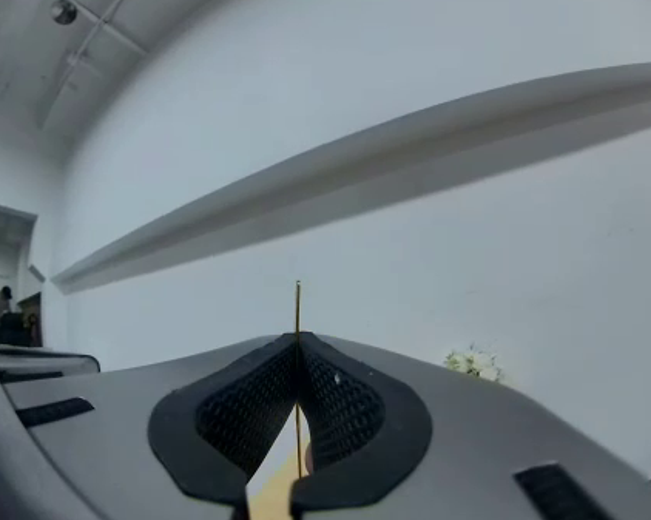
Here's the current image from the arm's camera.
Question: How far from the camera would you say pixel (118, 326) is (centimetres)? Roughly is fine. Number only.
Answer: 100

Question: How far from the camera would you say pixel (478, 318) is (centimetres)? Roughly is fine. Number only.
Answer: 54

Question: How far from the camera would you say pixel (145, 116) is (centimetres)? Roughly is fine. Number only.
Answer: 84

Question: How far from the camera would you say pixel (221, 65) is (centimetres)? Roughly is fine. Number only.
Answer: 68

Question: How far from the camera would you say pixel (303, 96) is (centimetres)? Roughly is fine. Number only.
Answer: 54

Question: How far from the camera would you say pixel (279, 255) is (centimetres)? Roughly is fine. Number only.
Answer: 71

